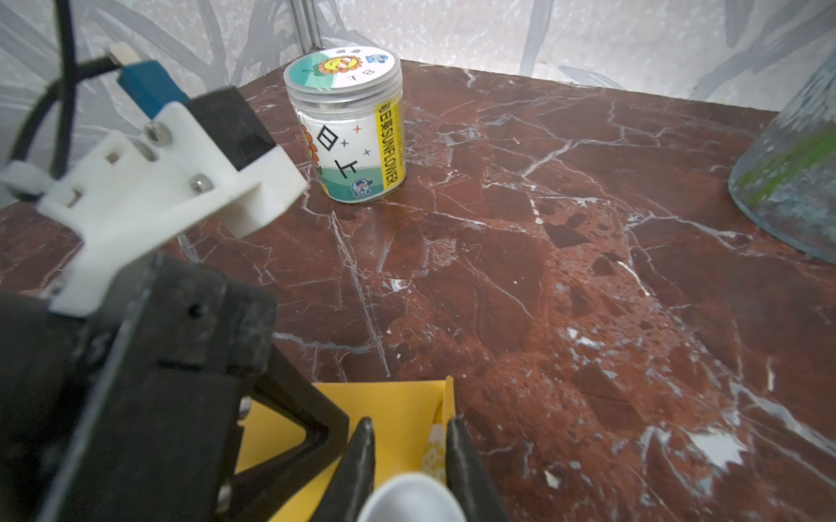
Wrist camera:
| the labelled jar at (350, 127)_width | 0.073m. |
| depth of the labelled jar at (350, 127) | 0.203m. |
